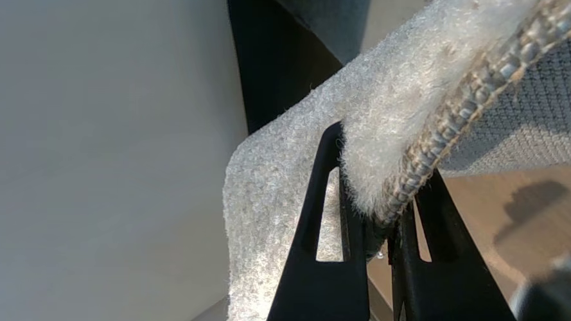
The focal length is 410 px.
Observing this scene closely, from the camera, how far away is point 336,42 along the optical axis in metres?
0.450

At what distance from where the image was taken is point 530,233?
1.010 feet

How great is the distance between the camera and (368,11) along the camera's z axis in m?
0.370

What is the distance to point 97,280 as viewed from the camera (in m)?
0.416

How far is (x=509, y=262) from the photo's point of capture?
35.1 cm

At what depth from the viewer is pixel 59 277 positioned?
377mm

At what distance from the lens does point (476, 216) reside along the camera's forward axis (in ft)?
1.176
